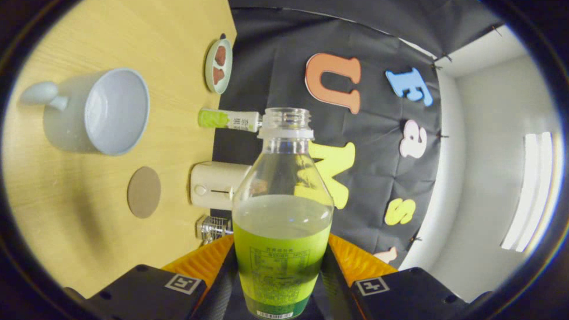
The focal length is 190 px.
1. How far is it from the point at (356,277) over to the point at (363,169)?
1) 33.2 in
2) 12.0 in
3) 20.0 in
1) 33.2 in
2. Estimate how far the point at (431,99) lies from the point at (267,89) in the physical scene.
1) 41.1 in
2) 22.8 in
1) 41.1 in
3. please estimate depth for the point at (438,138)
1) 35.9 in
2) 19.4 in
1) 35.9 in
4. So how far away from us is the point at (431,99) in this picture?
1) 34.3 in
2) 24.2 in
1) 34.3 in
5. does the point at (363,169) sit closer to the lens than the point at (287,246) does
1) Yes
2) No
2) No
